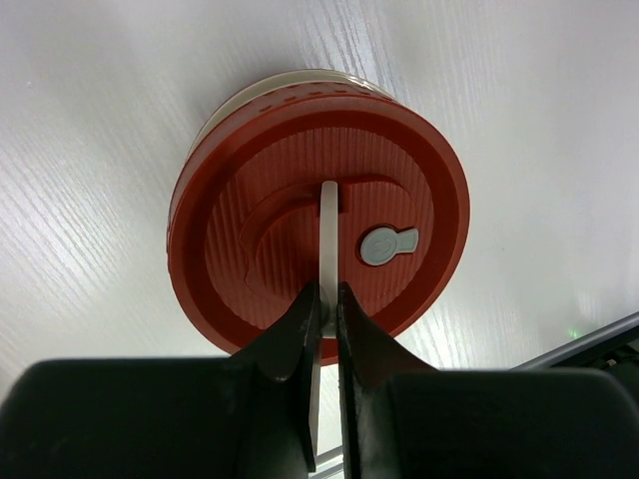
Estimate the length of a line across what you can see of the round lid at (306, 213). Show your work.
Physical size ≈ 10.6 cm
Endpoints: (168, 228), (467, 196)
Apparent size = √((467 − 168)² + (228 − 196)²) = 301 px
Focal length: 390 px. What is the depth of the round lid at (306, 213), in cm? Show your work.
Depth = focal length × physical size / apparent size = 390 × 10.6 / 301 = 13.7 cm
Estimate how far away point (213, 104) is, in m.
0.186
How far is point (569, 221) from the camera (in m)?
0.264
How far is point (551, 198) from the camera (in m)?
0.252
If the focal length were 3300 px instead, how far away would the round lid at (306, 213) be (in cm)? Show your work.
Depth = focal length × physical size / apparent size = 3300 × 10.6 / 301 = 116.2 cm
